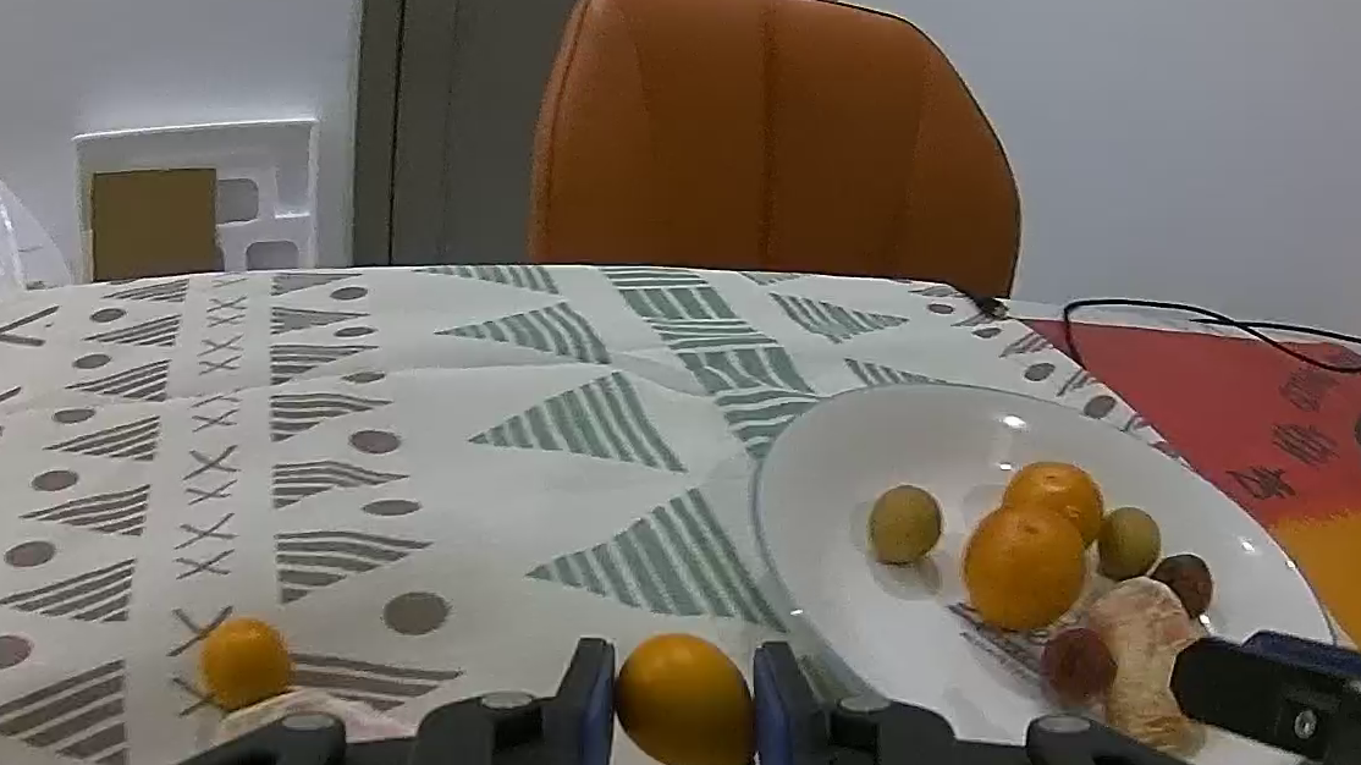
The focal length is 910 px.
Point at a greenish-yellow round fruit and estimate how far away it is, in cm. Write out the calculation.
Position in the image: (902, 526)
Opposite edges: (905, 485), (905, 566)
Size in the image = 566 − 485 = 81 px
True size ≈ 2.7 cm
Distance = focal length × true size ÷ size in the image = 910 × 2.7 ÷ 81 = 30.3 cm
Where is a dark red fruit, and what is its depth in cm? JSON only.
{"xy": [1183, 582], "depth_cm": 28.6}
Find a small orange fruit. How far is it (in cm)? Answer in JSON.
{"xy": [247, 661], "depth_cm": 20.5}
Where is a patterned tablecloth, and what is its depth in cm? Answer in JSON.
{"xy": [208, 413], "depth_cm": 32.0}
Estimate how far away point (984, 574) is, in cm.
27.6
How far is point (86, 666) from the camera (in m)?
0.201
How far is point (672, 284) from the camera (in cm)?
49.7
